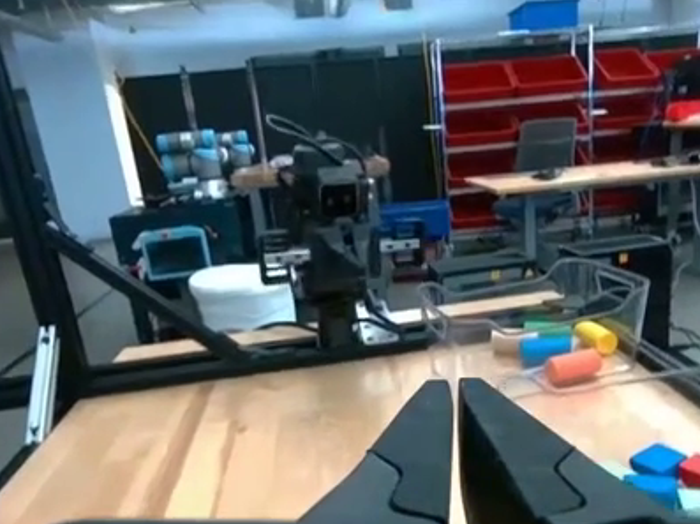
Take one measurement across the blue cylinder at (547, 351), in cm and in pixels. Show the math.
Physical size ≈ 6.3 cm
Opposite edges: (519, 353), (570, 350)
Apparent size = √((570 − 519)² + (353 − 350)²) = 51 px
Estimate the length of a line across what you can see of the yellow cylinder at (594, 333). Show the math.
Physical size ≈ 5.9 cm
Opposite edges: (579, 323), (616, 349)
Apparent size = √((616 − 579)² + (349 − 323)²) = 45 px
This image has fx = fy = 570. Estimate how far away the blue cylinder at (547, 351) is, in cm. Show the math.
Distance = focal length × physical size ÷ apparent size = 570 × 6.3 ÷ 51 = 70.4 cm
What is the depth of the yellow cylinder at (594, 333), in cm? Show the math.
Distance = focal length × physical size ÷ apparent size = 570 × 5.9 ÷ 45 = 74.7 cm
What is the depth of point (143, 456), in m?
0.608
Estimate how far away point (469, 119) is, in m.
3.872
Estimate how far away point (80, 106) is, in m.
4.525
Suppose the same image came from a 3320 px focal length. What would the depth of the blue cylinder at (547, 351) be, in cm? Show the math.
Distance = focal length × physical size ÷ apparent size = 3320 × 6.3 ÷ 51 = 410.1 cm
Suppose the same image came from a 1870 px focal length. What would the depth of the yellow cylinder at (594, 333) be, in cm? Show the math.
Distance = focal length × physical size ÷ apparent size = 1870 × 5.9 ÷ 45 = 245.2 cm
